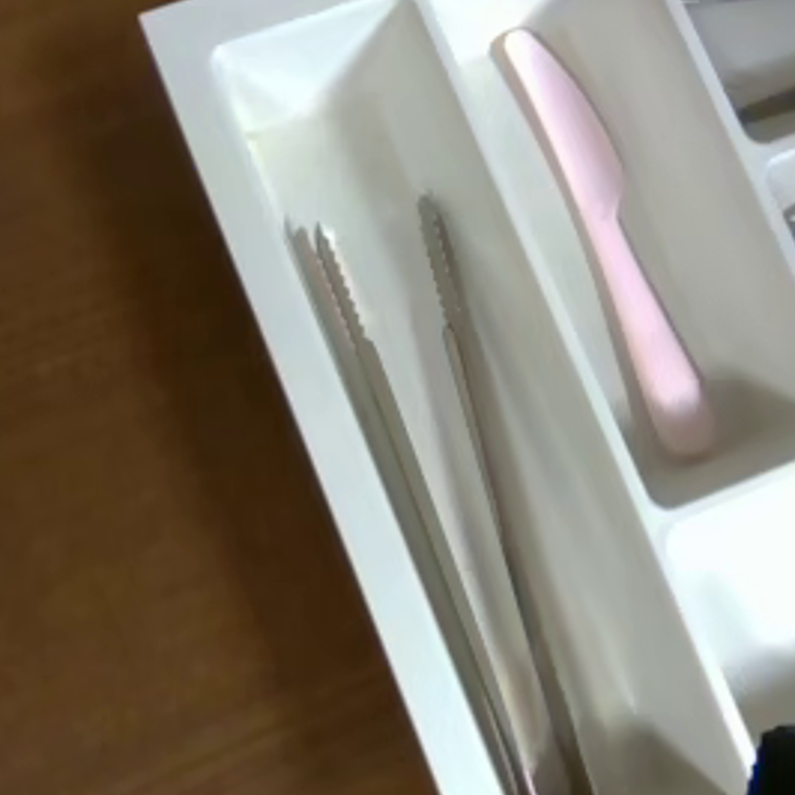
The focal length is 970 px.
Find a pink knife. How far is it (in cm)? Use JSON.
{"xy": [569, 127], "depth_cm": 37.1}
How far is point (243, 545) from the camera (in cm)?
35.2
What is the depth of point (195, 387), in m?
0.360
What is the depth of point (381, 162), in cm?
36.9
